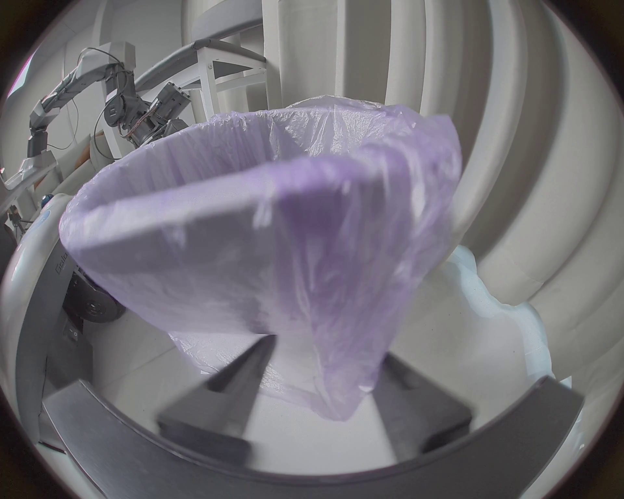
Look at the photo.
Operator: Determine the additional camera distance of the surface at (175, 354) over the surface at (273, 120). Give it in metres.
Robot: Around 0.025m
